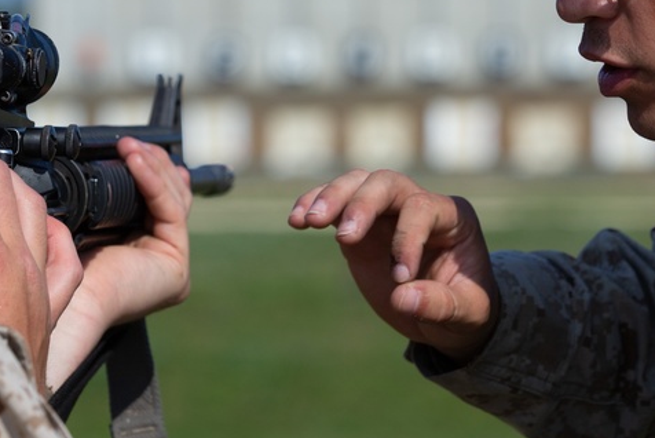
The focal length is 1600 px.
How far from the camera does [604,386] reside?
14.4 ft

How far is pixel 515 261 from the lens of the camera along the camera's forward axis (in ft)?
14.3

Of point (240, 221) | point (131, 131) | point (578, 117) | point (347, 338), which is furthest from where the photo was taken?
point (578, 117)

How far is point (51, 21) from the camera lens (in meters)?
72.6

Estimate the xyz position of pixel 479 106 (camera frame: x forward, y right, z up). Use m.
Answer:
(73.68, 6.98, 5.15)

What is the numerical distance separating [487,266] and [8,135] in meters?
1.30

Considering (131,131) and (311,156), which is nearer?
(131,131)

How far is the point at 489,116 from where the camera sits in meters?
73.4

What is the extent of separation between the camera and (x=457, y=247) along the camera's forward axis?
418 centimetres

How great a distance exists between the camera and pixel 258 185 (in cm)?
6131

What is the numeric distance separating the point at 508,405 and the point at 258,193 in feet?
171

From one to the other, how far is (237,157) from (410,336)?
224ft

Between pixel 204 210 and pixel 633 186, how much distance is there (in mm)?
17315

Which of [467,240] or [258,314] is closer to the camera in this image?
[467,240]

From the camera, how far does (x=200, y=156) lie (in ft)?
227

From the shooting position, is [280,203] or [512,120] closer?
[280,203]

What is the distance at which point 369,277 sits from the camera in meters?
4.19

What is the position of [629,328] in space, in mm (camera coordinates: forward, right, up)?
(4373, 815, -294)

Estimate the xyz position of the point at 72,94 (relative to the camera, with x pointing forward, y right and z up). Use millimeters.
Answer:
(70339, -11269, 5489)

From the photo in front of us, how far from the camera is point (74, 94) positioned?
70.5 metres

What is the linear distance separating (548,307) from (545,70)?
69979 millimetres

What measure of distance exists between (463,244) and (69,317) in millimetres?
1040

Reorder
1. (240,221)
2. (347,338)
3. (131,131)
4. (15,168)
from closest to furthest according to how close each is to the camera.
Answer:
(15,168)
(131,131)
(347,338)
(240,221)
